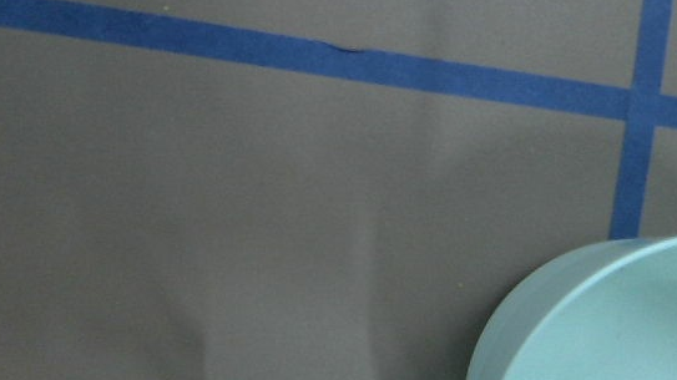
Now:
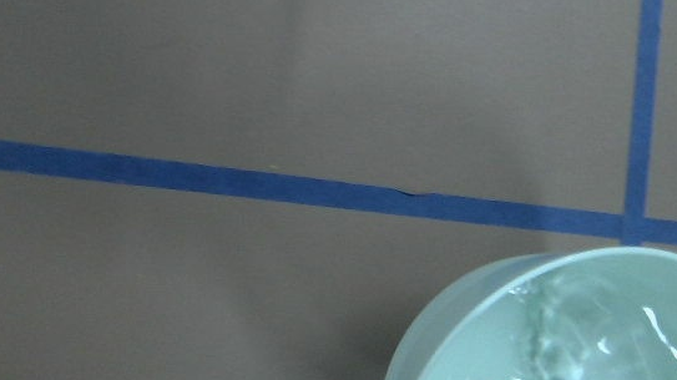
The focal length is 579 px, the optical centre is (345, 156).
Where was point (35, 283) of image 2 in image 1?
out of view
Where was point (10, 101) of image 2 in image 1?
out of view
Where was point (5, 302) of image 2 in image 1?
out of view
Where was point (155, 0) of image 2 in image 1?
out of view
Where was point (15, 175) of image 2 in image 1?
out of view
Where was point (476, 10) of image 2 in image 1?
out of view
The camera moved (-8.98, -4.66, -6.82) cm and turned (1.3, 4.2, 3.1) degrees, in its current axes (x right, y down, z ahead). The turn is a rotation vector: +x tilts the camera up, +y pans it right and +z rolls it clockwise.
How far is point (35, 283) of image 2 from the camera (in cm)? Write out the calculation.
In image 1: out of view, so can't triangulate
Depth by eye ≈ 20.5 cm
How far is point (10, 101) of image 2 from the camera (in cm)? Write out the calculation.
In image 1: out of view, so can't triangulate
Depth by eye ≈ 20.2 cm
